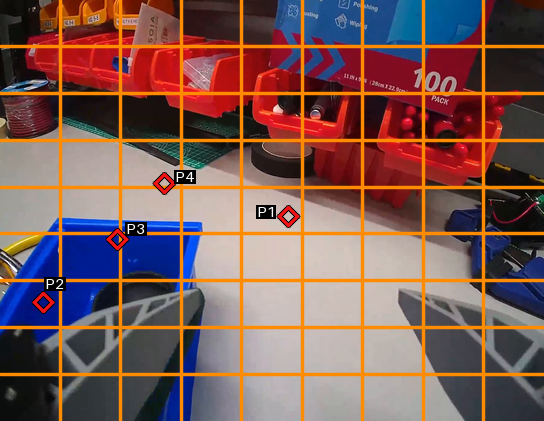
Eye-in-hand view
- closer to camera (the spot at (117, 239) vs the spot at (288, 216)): the spot at (117, 239)
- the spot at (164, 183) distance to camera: 40 cm
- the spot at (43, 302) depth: 18 cm
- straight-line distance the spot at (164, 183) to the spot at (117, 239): 20 cm
